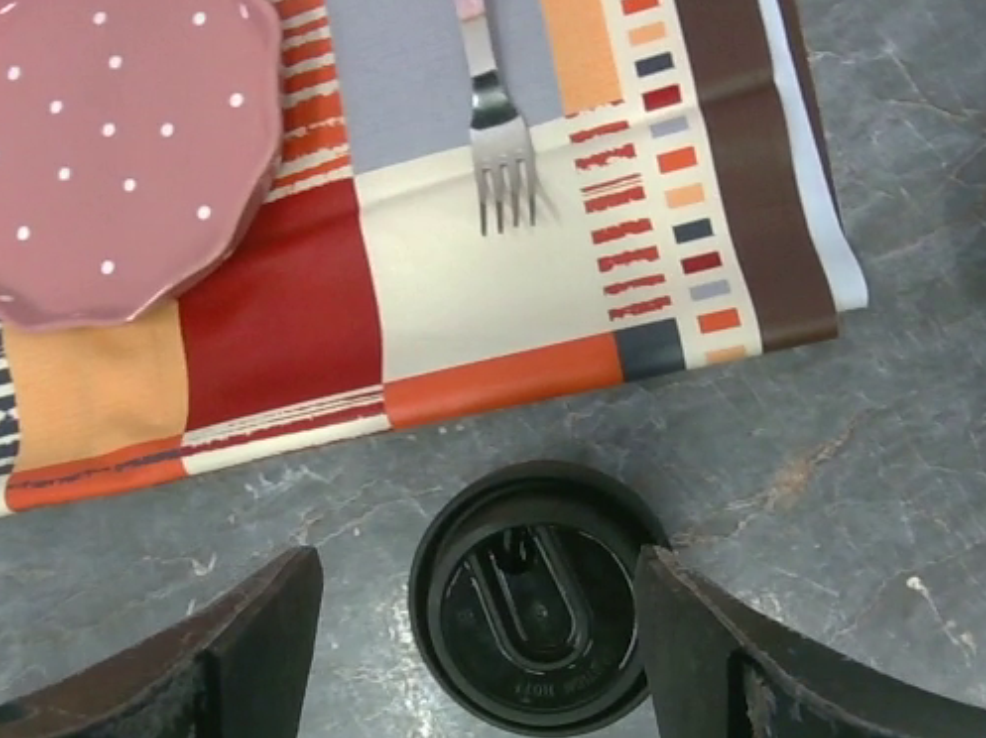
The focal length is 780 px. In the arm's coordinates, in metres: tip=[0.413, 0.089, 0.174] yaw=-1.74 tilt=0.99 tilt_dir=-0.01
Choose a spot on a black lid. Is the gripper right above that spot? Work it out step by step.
Black lid: pixel (522, 606)
Going straight down, the gripper lands at: (547, 556)
Error right in the image ≈ -0.009 m
Error up in the image ≈ -0.016 m
Image right, in the arm's axes = (cos(yaw), sin(yaw)) = (cos(-1.74), sin(-1.74)) = (-0.168, -0.986)
Image up, in the arm's axes = (-sin(yaw), cos(yaw)) = (0.986, -0.168)
Move = error right * image right + error up * image up = -0.009 * (-0.168, -0.986) + (-0.016) * (0.986, -0.168) = (-0.014, 0.012) m
Goal = tip + move = (0.413, 0.089) + (-0.014, 0.012) = (0.399, 0.101) m
Length of the move = sqrt((-0.014)^2 + 0.012^2) = 0.018 m
Lined up (within 0.02 m)? 0.018 < 0.02, so yes
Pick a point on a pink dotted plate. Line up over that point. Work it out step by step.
Pink dotted plate: pixel (90, 129)
Going straight down, the gripper lands at: (547, 556)
Error right in the image ≈ -0.216 m
Error up in the image ≈ 0.192 m
Image right, in the arm's axes = (cos(yaw), sin(yaw)) = (cos(-1.74), sin(-1.74)) = (-0.168, -0.986)
Image up, in the arm's axes = (-sin(yaw), cos(yaw)) = (0.986, -0.168)
Move = error right * image right + error up * image up = -0.216 * (-0.168, -0.986) + 0.192 * (0.986, -0.168) = (0.226, 0.181) m
Goal = tip + move = (0.413, 0.089) + (0.226, 0.181) = (0.639, 0.270) m
Length of the move = sqrt(0.226^2 + 0.181^2) = 0.290 m
Lined up before the move (within 0.02 m)? 0.290 >= 0.02, so no
